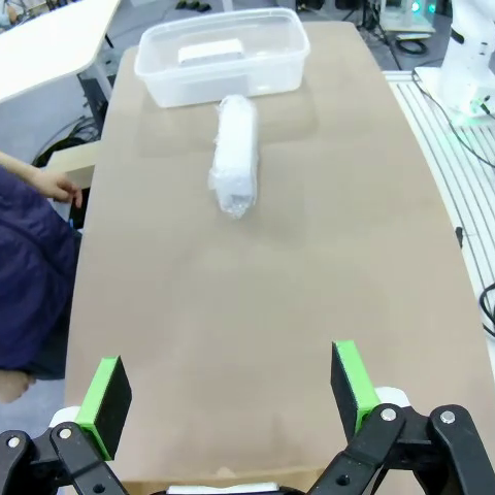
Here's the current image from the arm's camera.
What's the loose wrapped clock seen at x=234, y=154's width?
6.7 cm
